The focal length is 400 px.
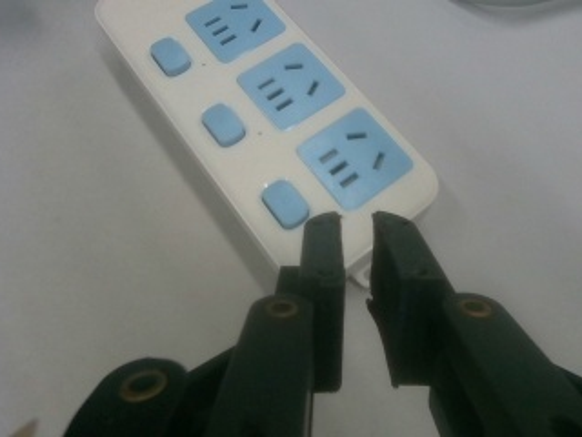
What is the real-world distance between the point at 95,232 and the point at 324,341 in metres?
0.137

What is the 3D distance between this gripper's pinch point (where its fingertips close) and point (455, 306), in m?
0.046

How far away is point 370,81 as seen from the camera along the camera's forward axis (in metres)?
0.198

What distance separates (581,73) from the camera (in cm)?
19.5

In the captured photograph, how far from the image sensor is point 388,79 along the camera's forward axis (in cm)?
19.8

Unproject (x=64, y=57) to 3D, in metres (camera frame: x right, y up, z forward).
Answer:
(-0.115, 0.082, 0.209)

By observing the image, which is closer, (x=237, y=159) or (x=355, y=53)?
(x=237, y=159)

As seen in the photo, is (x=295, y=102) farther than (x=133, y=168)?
No

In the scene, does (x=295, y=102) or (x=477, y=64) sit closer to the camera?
(x=295, y=102)

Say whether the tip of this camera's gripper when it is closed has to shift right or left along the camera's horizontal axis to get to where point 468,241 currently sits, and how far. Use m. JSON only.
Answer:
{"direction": "right", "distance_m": 0.061}

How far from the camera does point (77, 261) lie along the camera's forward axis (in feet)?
0.566

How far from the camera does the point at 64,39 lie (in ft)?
0.698

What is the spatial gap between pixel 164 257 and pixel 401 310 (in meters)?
0.122

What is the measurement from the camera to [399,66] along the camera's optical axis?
0.657 ft

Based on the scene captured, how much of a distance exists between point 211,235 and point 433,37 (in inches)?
6.12

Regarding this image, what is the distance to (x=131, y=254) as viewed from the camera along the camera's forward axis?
0.173m

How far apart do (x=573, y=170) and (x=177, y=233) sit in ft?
0.609

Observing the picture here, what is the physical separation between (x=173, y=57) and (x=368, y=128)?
0.086 metres

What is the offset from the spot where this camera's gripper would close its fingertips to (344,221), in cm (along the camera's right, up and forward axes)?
(0.2, 0.5, 3.2)

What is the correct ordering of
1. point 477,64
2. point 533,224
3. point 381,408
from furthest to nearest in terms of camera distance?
point 477,64, point 533,224, point 381,408

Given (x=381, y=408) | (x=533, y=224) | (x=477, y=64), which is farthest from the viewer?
(x=477, y=64)

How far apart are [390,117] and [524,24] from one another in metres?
0.100

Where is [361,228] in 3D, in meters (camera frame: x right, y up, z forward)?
(0.026, -0.004, 0.142)

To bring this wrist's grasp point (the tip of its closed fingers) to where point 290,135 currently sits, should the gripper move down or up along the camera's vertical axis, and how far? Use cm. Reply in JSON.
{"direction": "up", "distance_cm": 3.9}

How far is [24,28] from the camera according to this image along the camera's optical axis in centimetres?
21.6

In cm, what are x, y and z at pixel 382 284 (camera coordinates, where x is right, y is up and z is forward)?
(2.0, -1.5, 8.6)

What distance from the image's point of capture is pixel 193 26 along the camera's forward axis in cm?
17.6
